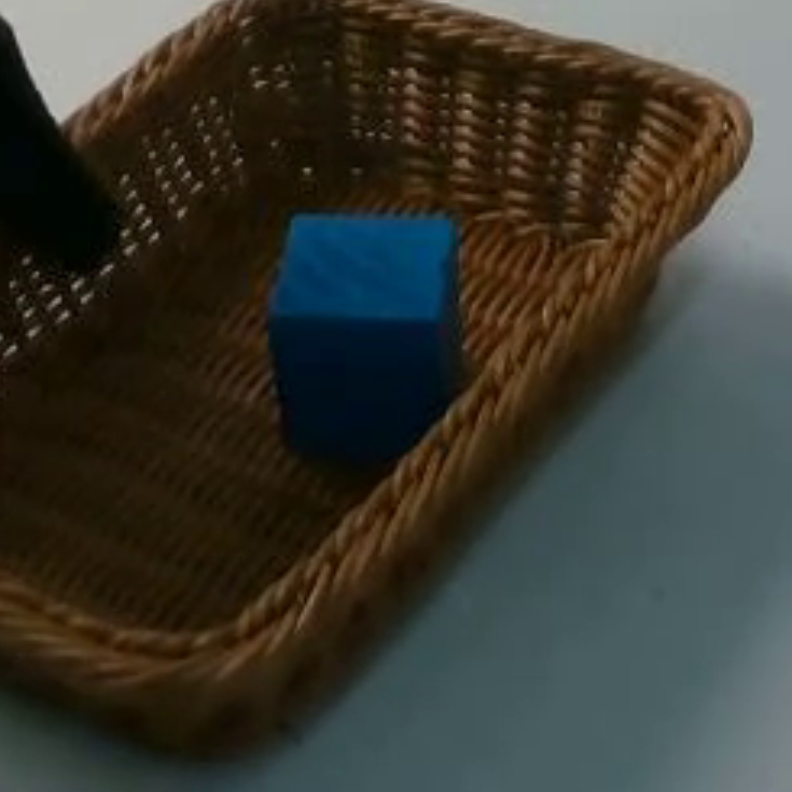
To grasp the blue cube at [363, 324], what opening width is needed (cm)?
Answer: 6
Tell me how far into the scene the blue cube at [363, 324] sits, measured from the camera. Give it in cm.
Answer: 56
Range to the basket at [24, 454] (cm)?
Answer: 61
